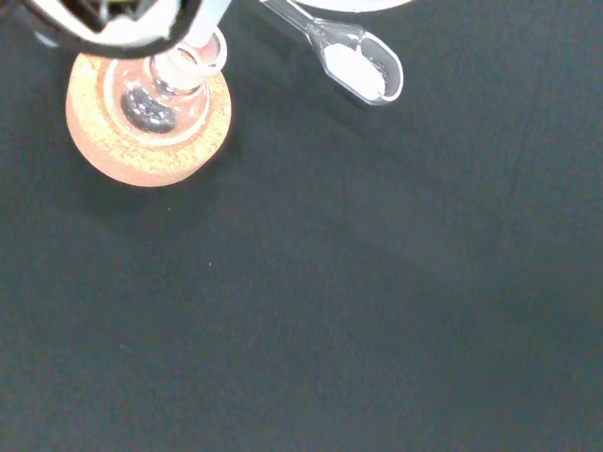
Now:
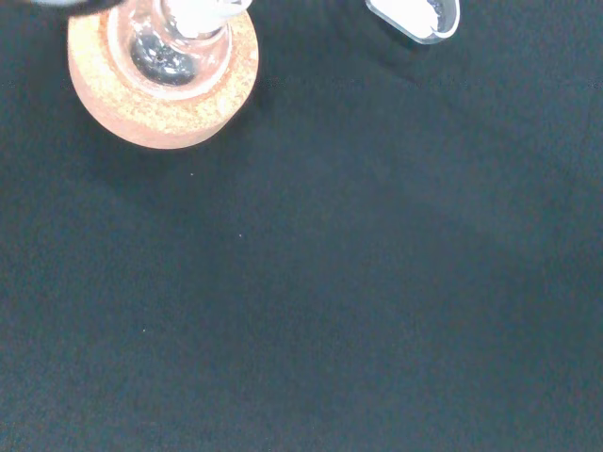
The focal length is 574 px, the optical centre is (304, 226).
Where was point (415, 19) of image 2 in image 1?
[366, 83]
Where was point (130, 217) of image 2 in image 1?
[113, 245]
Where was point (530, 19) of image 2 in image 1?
[465, 86]
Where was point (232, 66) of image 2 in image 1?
[208, 119]
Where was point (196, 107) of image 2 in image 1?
[176, 153]
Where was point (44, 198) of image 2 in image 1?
[39, 227]
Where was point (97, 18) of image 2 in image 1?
[95, 75]
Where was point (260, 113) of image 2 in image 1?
[230, 158]
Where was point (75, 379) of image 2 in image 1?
[59, 388]
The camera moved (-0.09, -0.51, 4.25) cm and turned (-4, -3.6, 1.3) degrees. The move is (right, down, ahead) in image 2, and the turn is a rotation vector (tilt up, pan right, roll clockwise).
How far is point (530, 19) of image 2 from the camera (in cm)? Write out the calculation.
Match in image 1: (465, 86)
Lens distortion: small
Corrected for the turn = (465, 86) rotated by (4, 3.6, -1.3) degrees = (505, 35)
Shift in x = 505 - 530 = -25 px
Pixels from centre = 505 - 304 = 201 px
Depth = (focal length · move right - pixels from centre · move ahead) / shift = (574 · (-0.09) - 201 · 4.25) / (-25) = (-51.66 - 854.25) / (-25) = -905.91 / (-25) = 36.2 cm
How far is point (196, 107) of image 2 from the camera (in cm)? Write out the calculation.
Match in image 1: (176, 153)
Lens distortion: small
Corrected for the turn = (176, 153) rotated by (4, 3.6, -1.3) degrees = (210, 116)
Shift in x = 210 - 196 = 14 px
Pixels from centre = 210 - 304 = -94 px
Depth = (focal length · move right - pixels from centre · move ahead) / shift = (574 · (-0.09) - (-94) · 4.25) / 14 = (-51.66 - (-399.5)) / 14 = 347.84 / 14 = 24.8 cm
